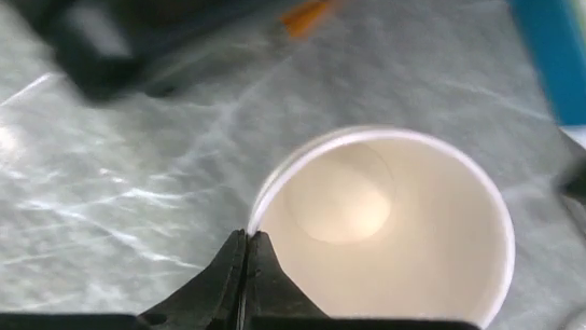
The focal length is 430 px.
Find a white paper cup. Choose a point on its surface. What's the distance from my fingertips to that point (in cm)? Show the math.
Where the fingertips would meet: at (249, 242), depth ~ 14.9 cm
White paper cup: at (387, 223), depth ~ 19.4 cm
Ahead = object depth - fingertip depth = 19.4 - 14.9 = 4.5 cm
Right of the fingertips ~ 6.2 cm
Down from the fingertips ~ -0.3 cm
Distance = sqrt(ahead**2 + right**2 + down**2) = sqrt(4.5**2 + 6.2**2 + (-0.3)**2) = 7.7 cm
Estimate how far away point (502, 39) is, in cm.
31.8
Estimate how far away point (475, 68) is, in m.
0.318
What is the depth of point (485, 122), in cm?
32.6
